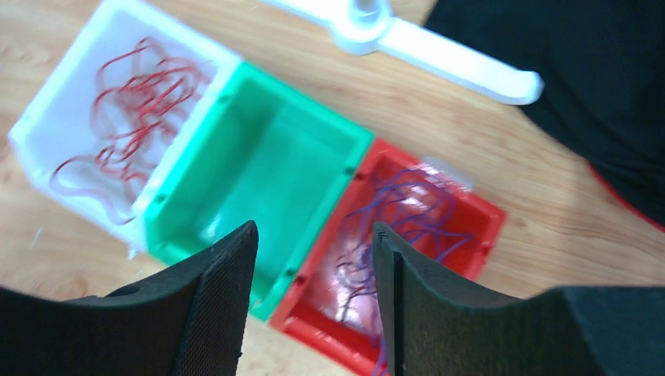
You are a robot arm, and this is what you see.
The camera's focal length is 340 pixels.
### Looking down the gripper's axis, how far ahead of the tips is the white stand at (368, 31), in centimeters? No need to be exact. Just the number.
24

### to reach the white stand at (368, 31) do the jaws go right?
yes

